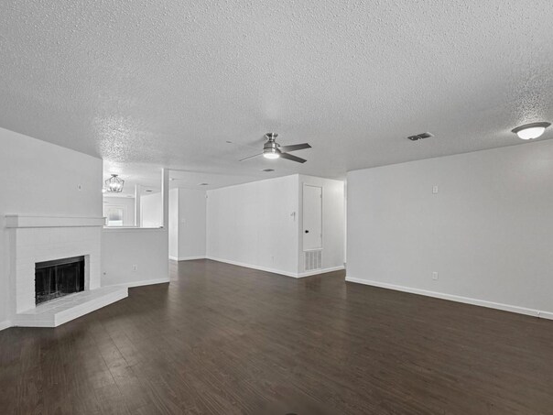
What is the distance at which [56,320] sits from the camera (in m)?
3.78

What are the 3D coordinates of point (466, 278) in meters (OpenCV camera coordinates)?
(3.18, 1.20, 4.83)

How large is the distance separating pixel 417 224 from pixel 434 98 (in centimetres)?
333

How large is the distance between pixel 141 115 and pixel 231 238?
647 centimetres

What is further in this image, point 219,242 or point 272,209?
point 219,242

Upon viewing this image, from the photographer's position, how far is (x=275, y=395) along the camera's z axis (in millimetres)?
2315

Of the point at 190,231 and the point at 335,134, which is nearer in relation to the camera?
the point at 335,134

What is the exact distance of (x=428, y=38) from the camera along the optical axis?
5.93ft

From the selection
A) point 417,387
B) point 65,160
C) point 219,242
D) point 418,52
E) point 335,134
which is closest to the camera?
point 418,52

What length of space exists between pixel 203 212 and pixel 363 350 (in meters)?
8.29

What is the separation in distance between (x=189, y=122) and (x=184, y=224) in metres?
7.13

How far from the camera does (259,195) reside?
8.31 meters

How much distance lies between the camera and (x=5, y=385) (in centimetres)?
245

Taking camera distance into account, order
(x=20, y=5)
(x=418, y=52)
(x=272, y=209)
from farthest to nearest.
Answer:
1. (x=272, y=209)
2. (x=418, y=52)
3. (x=20, y=5)

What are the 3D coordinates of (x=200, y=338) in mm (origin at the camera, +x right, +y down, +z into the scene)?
(-892, 1545, 3411)

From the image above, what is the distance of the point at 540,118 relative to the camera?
128 inches

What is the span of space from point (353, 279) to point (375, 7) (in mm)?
5772

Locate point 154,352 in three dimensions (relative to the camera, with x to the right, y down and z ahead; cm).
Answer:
(-129, 152, 305)

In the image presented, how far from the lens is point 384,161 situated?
558 centimetres

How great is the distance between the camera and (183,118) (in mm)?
3224

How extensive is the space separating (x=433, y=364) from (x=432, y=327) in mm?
1079

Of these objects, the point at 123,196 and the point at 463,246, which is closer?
the point at 463,246

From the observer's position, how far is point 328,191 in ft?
25.7
